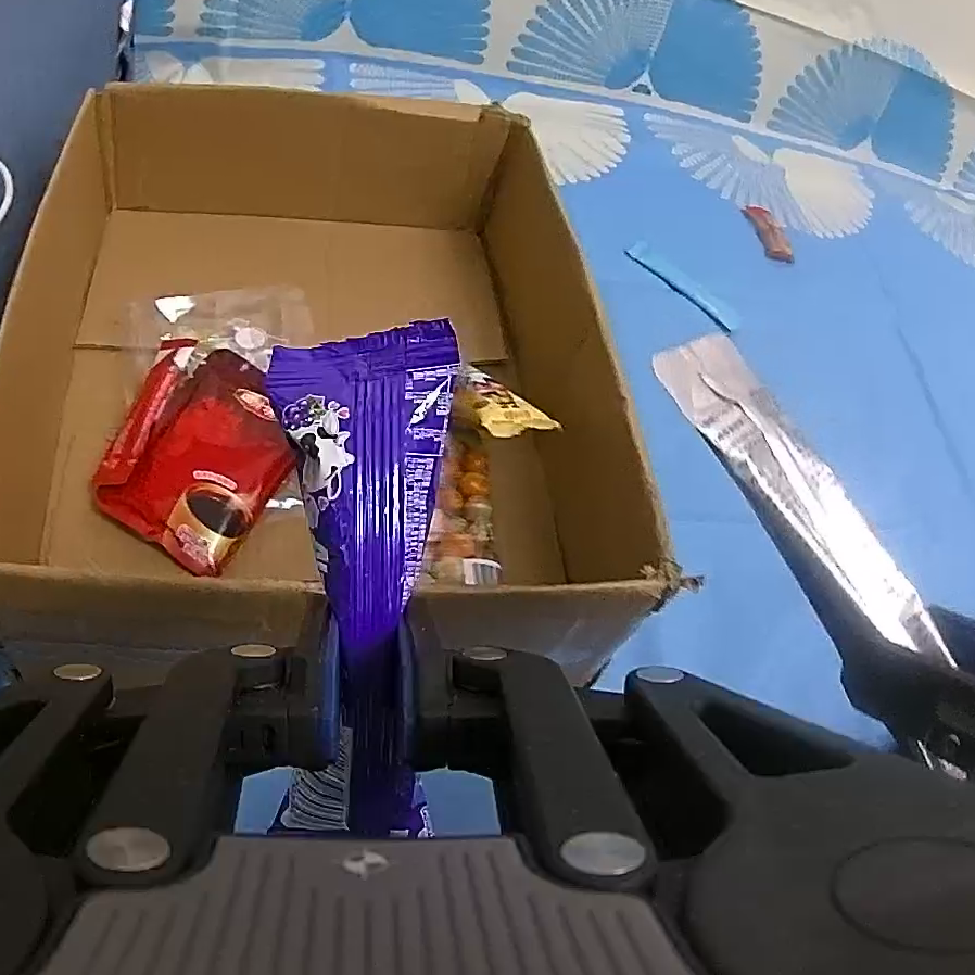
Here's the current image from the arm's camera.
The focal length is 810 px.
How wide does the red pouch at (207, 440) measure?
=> My estimate is 8.3 cm.
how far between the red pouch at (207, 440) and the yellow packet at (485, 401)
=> About 13.9 cm apart.
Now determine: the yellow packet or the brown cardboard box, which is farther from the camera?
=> The brown cardboard box.
